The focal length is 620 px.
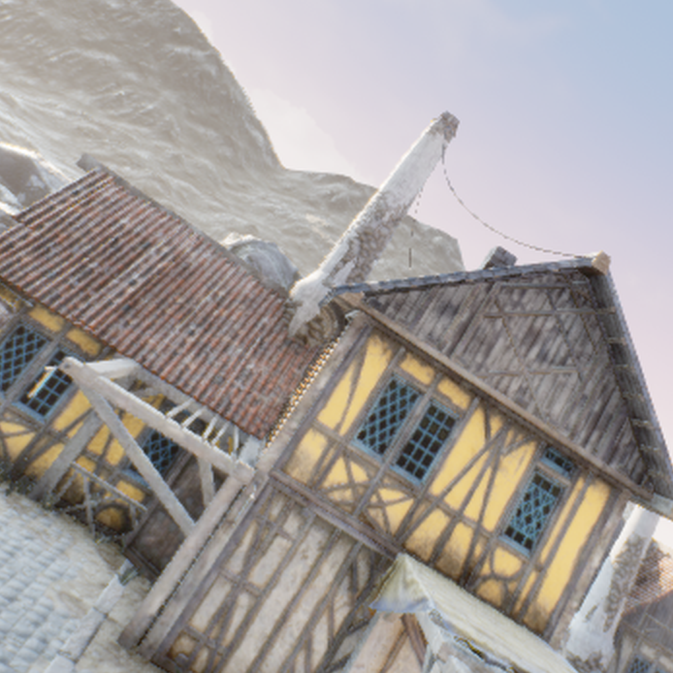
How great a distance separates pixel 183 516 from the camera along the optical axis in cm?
1069

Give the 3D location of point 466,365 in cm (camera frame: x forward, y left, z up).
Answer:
(1066, -227, -46)

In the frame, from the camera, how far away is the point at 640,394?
1027 cm

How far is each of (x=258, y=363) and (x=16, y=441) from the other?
4.61m

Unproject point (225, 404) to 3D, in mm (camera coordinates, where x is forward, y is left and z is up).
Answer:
(13408, 2085, -1230)

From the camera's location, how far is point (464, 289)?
1065 cm

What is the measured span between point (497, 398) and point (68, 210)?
10.1 metres

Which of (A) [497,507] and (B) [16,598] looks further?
(A) [497,507]

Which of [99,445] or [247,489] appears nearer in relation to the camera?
[247,489]

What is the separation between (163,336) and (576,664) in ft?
56.1

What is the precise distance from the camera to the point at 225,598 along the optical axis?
10708mm

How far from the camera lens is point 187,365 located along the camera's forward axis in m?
13.6

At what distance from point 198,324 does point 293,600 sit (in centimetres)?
615

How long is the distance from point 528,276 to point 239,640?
7300 mm

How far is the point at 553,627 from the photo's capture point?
11.0m

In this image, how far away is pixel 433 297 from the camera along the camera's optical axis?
10.6 metres

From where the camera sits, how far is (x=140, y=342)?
44.2 ft

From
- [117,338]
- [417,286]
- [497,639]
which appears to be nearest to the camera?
[497,639]

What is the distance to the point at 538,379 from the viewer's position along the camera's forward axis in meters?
10.7

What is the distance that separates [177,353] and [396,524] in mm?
5813

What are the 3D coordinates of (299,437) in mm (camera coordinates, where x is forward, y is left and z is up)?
(10701, 497, -1532)

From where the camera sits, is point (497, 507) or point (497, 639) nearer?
point (497, 639)

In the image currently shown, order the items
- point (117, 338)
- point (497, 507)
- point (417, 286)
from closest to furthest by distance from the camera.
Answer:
point (417, 286)
point (497, 507)
point (117, 338)
